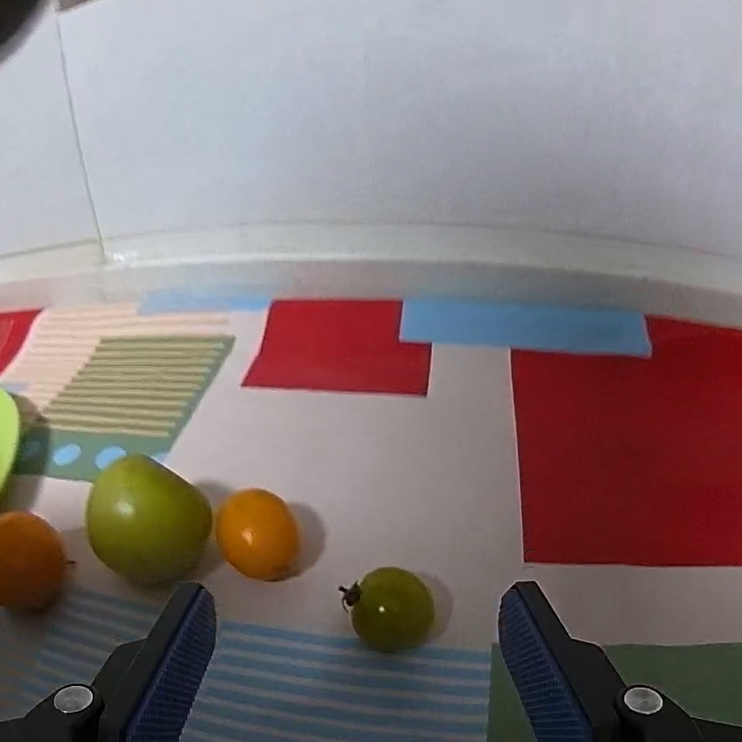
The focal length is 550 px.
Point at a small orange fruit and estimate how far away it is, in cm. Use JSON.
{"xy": [257, 534], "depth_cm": 19.7}
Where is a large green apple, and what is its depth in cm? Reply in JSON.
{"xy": [149, 522], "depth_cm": 18.3}
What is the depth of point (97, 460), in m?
0.269
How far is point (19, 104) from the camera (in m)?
0.301
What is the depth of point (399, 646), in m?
0.175
